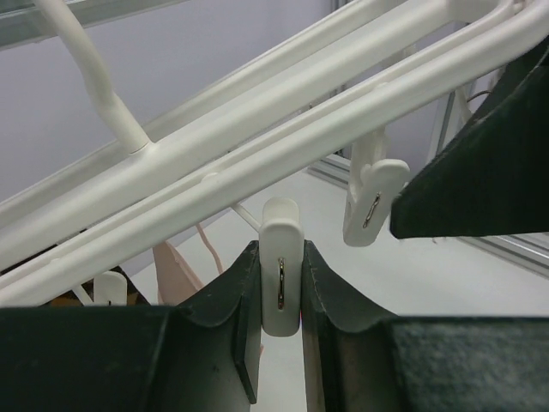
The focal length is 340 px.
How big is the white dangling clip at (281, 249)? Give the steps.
True span ≈ 5.1 cm
Edge pixels: (281, 198), (281, 336)
Apparent span = 336 - 198 = 138 px
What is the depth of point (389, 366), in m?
0.031
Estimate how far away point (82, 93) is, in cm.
46.2
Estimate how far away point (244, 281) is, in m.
0.098
